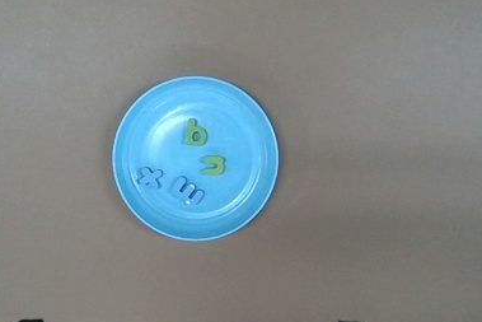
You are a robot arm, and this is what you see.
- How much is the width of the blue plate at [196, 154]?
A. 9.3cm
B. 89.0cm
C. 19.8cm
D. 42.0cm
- C. 19.8cm
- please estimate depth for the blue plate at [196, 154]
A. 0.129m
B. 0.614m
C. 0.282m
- B. 0.614m
